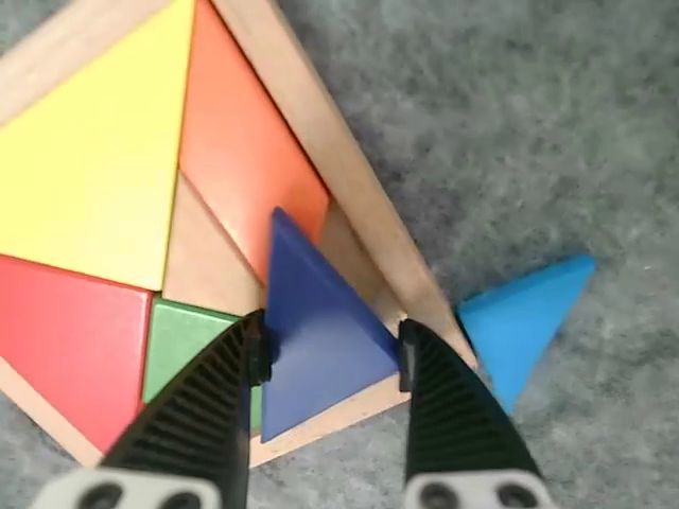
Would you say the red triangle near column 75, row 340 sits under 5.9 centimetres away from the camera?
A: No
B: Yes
A
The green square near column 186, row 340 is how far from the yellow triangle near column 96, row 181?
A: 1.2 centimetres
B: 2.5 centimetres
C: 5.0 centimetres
C
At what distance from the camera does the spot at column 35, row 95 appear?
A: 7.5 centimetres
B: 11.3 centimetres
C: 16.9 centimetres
B
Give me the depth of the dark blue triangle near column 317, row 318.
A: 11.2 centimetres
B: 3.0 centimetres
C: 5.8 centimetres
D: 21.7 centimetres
A
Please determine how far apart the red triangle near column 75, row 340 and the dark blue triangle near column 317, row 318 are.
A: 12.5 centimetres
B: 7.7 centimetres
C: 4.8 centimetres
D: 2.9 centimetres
B
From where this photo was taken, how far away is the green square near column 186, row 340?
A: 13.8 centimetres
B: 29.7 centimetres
A
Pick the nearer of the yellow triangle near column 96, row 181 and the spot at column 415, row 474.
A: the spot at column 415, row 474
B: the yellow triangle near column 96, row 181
A
